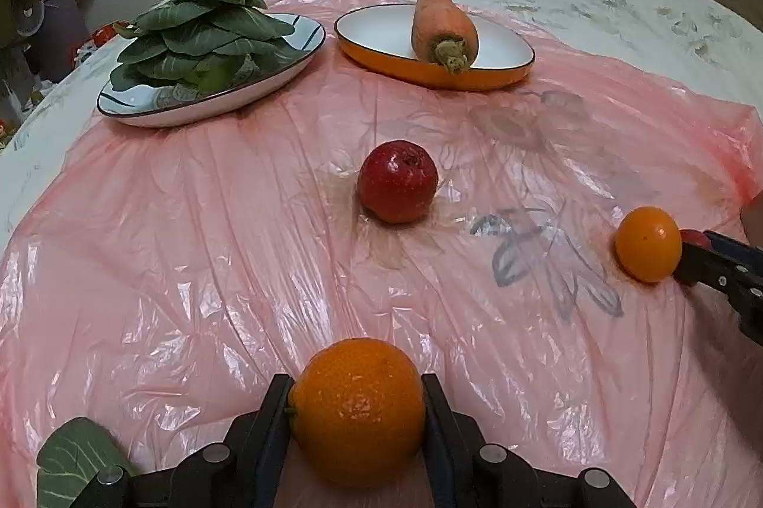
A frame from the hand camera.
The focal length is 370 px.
1. open gripper how much for the orange at x=357, y=421?
3.7 centimetres.
2. Please work out how wide the red apple at x=397, y=180 is.
3.2 centimetres.
3. Find the distance between the red apple at x=397, y=180 and the camera.
13.7 centimetres.
4. Q: distance between the pink plastic sheet at x=183, y=266 and the orange at x=357, y=421?
9.5 centimetres.
